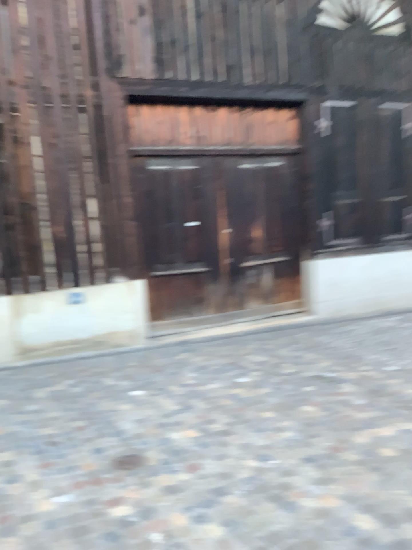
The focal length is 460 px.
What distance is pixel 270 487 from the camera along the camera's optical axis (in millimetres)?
2424

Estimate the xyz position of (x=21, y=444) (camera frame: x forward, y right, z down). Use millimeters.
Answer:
(3023, -1201, 1148)

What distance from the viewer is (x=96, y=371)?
177 inches

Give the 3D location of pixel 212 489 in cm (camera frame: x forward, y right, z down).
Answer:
(244, 4, 116)

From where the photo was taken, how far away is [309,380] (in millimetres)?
3967

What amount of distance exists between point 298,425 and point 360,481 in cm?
70

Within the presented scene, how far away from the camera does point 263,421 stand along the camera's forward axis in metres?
3.21

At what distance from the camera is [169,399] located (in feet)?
12.1

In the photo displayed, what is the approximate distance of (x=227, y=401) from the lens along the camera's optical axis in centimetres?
359

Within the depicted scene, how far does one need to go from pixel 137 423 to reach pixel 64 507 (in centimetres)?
96

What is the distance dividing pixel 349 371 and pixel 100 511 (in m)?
2.59

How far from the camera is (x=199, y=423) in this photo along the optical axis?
3229mm

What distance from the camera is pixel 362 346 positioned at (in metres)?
4.94

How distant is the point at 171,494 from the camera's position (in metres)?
2.42

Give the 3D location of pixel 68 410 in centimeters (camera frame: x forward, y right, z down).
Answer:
(355, -105, 108)
